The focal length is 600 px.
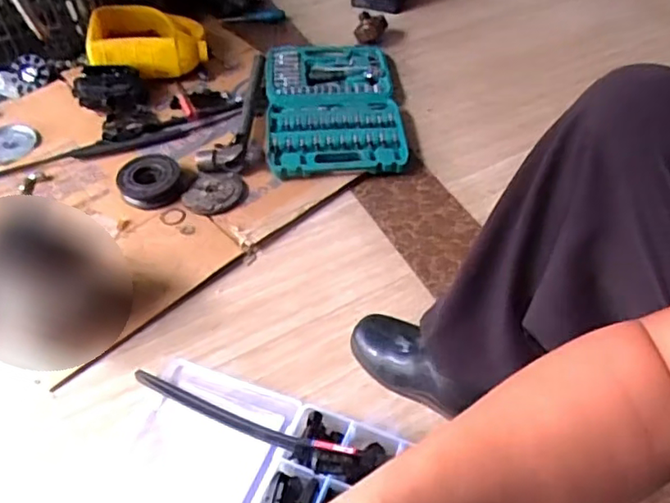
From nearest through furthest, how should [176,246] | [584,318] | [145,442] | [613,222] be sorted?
1. [613,222]
2. [584,318]
3. [145,442]
4. [176,246]

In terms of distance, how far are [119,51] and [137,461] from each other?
2.479 ft

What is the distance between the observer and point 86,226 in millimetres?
870

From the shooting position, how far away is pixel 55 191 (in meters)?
1.055

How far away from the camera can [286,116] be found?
1112 mm

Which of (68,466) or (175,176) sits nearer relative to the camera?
(68,466)

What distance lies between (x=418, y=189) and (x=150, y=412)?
56.1cm

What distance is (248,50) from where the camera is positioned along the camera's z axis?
1271 millimetres

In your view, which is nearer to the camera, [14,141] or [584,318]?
[584,318]

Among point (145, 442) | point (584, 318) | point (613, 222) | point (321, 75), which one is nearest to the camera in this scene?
point (613, 222)

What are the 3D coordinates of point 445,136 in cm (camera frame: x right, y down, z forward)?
(21.7, -22.5, 114.5)

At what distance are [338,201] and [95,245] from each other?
391 millimetres

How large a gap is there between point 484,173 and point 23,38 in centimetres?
96.4

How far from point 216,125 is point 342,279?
0.420 m

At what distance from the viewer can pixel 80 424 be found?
0.820 meters

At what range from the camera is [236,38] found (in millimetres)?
1327

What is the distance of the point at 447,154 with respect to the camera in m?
1.113

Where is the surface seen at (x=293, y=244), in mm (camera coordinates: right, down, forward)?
(-68, -13, 982)

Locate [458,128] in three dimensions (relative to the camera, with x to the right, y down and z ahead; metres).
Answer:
(0.247, -0.245, 1.165)

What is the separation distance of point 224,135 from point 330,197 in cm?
26.1

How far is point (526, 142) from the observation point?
114.7cm

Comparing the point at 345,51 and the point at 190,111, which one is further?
the point at 345,51

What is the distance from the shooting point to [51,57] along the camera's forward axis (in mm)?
1238
